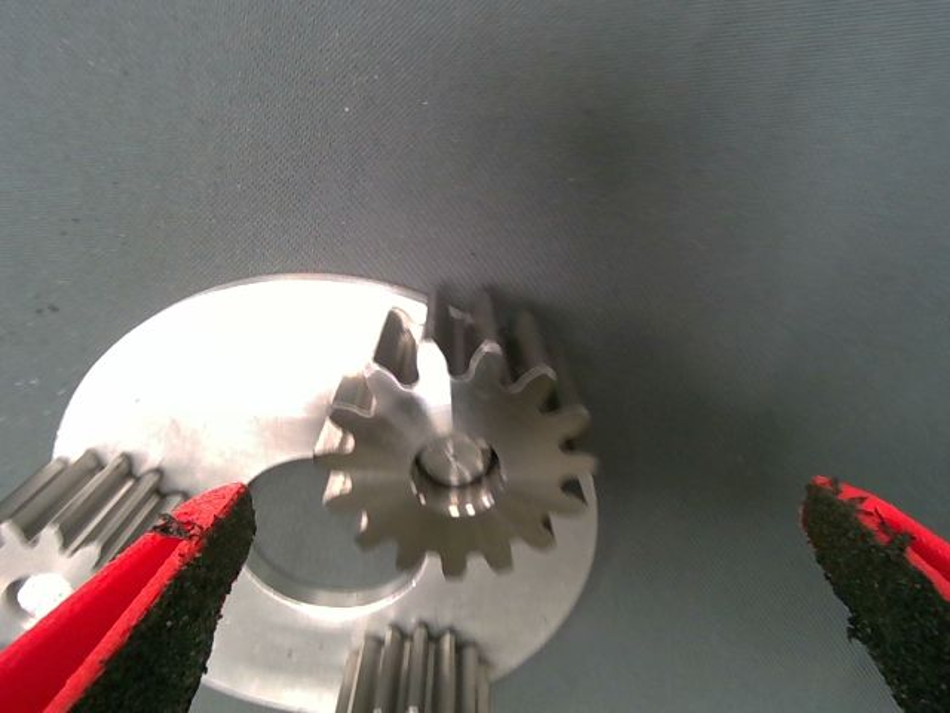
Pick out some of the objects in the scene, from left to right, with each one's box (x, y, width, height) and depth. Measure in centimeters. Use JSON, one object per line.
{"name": "metal spur gear", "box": [0, 452, 183, 196], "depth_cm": 11.4}
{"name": "round metal plate", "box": [53, 275, 544, 437], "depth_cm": 12.8}
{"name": "metal spur gear", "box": [316, 294, 279, 284], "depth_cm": 10.4}
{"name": "metal spur gear", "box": [335, 622, 155, 91], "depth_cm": 14.9}

